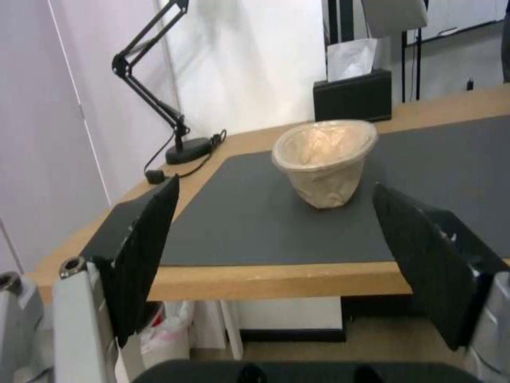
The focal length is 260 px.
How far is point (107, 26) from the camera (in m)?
0.909
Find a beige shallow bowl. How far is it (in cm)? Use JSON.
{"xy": [316, 176], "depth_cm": 31.4}
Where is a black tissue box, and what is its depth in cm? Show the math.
Location: (362, 97)
Edge pixels: (313, 95), (391, 95)
Span in the image = 391 - 313 = 78 px
Actual span ≈ 19.5 cm
Depth = focal length × actual span / span in the image = 260 × 19.5 / 78 = 65.0 cm
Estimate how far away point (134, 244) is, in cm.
8.8
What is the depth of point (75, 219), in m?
0.949
